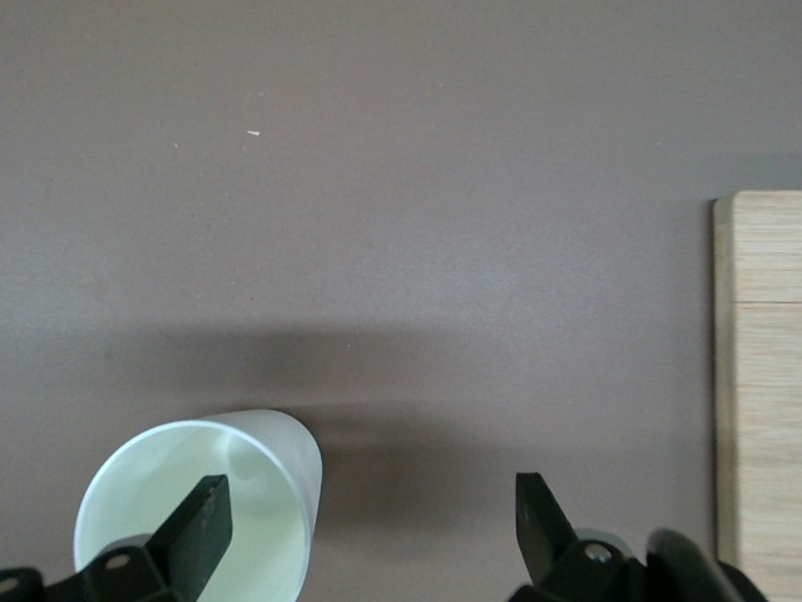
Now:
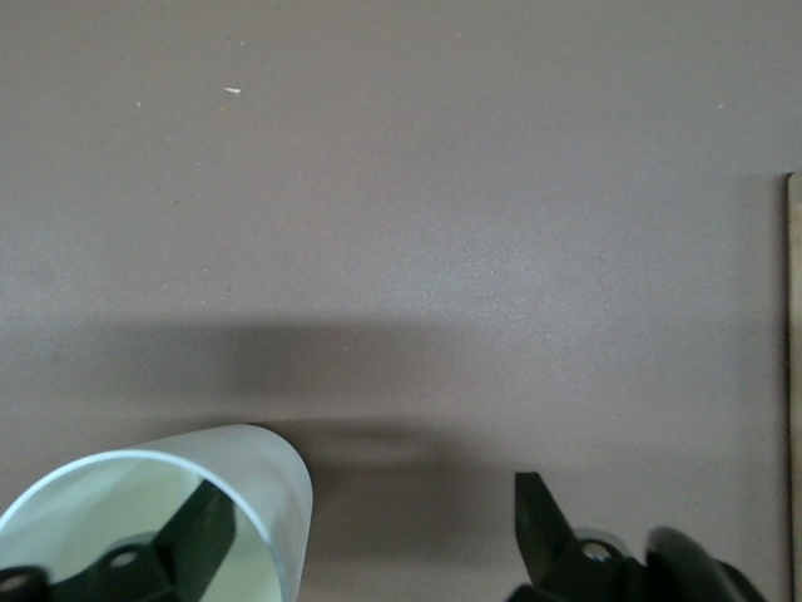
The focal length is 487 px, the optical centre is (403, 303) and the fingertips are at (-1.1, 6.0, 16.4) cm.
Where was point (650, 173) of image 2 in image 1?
[601, 199]
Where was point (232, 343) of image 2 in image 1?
[254, 342]
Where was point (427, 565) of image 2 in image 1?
[419, 528]
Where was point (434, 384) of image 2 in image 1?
[421, 375]
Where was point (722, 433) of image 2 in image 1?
[660, 414]
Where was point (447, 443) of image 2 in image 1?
[433, 424]
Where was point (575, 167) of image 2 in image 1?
[538, 194]
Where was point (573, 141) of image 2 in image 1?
[536, 172]
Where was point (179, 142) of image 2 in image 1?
[210, 176]
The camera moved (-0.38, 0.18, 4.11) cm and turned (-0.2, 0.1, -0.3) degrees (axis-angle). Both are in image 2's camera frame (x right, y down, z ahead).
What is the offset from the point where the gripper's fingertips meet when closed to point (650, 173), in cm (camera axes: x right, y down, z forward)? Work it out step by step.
Same point in image 1: (601, 199)
Lens distortion: small
With the camera's turn undone = (601, 199) rotated by (0.2, -0.1, 0.3) degrees = (601, 198)
Shift in x = 601 − 650 = -49 px
Pixels from centre = 601 − 403 = 198 px
Depth = (focal length × move right − pixels from centre × move ahead) / shift = (487 × (-0.38) − 198 × 4.11) / (-49) = (-185.06 − 813.78) / (-49) = -998.84 / (-49) = 20.4 cm
Right of the camera ≈ 10.5 cm
Down from the camera ≈ -5.5 cm
From the fingertips = (right, down, depth) − fingertips = (10.5, -5.5, 20.4) − (-1.1, 6.0, 16.4) = (11.6, -11.5, 4.0) cm
If I closed now, would that point be between the fingertips? no
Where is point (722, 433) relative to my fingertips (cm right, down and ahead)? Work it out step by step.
Same point in image 1: (660, 414)
Lens distortion: small
With the camera's turn undone = (660, 414) rotated by (0.2, -0.1, 0.3) degrees = (658, 413)
Shift in x = 658 − 722 = -64 px
Pixels from centre = 658 − 403 = 255 px
Depth = (focal length × move right − pixels from centre × move ahead) / shift = (487 × (-0.38) − 255 × 4.11) / (-64) = (-185.06 − 1048.05) / (-64) = -1233.11 / (-64) = 19.3 cm
Right of the camera ≈ 12.8 cm
Down from the camera ≈ 5.3 cm
From the fingertips = (right, down, depth) − fingertips = (12.8, 5.3, 19.3) − (-1.1, 6.0, 16.4) = (13.9, -0.7, 2.9) cm
If I closed now, would that point be between the fingertips? no
